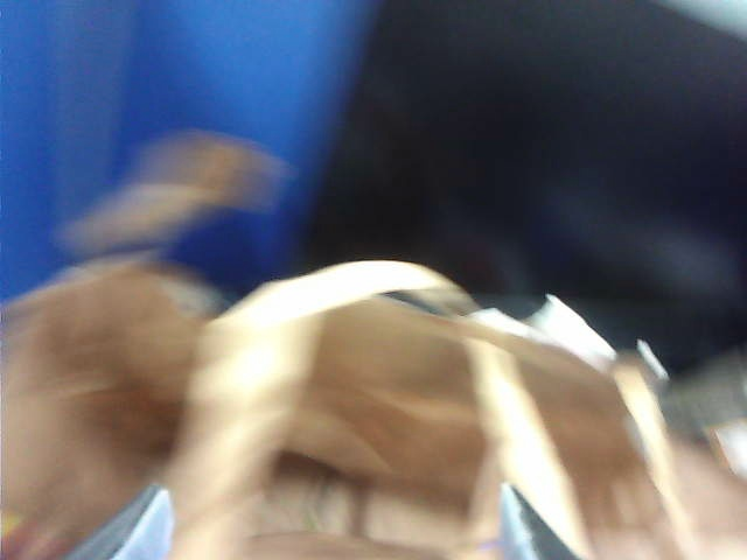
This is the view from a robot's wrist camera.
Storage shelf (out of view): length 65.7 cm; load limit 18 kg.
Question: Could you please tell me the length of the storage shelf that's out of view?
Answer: The storage shelf is 65.7 cm long.

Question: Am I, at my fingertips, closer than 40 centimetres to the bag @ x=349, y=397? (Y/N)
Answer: Y

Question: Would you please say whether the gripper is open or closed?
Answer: It is open.

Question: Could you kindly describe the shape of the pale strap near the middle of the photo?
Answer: A curved, arched loop

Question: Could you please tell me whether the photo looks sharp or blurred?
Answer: The photo looks blurred.

